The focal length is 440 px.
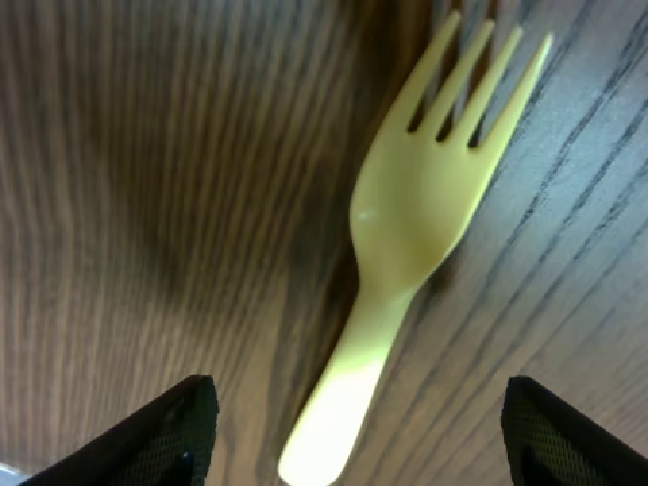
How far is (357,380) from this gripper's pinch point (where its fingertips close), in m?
0.03

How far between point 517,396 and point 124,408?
123 mm

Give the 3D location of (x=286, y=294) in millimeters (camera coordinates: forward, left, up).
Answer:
(114, 9, -13)

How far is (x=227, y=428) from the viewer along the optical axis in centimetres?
15.1

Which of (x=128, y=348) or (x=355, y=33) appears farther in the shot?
(x=128, y=348)

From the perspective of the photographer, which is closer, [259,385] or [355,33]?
[355,33]

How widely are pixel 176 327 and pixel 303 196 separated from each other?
0.06 meters

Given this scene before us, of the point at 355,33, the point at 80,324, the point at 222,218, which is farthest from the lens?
the point at 80,324

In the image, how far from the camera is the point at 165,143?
91 mm

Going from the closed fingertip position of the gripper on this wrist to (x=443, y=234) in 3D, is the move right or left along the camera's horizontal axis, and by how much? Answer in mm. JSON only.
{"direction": "right", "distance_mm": 20}

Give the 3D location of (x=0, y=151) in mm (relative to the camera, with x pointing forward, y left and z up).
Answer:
(94, 67, 19)

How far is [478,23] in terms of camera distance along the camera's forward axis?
0.07m

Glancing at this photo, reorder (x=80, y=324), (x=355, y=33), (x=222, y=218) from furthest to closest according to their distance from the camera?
(x=80, y=324) → (x=222, y=218) → (x=355, y=33)

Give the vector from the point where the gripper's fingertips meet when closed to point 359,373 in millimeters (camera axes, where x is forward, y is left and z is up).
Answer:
(25, -4, -1)

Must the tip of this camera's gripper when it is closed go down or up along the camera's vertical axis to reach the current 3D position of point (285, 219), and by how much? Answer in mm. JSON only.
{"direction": "up", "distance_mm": 40}

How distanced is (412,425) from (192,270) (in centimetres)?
9.0

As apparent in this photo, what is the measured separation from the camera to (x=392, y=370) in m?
0.13

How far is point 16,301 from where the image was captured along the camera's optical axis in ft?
0.39

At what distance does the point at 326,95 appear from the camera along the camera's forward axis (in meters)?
0.08

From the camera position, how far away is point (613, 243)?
98mm

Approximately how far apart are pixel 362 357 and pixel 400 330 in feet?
0.04

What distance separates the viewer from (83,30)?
7.9 cm

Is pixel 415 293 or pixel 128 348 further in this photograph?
pixel 128 348

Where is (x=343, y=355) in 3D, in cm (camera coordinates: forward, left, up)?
(11.7, -0.5, -3.0)

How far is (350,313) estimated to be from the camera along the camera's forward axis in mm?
112

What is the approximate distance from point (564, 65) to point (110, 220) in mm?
100
